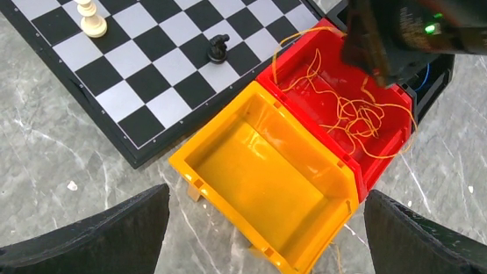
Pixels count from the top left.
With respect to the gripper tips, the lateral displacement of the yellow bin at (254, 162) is 2.5 cm left.
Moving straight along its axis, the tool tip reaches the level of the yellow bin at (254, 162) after 17.0 cm.
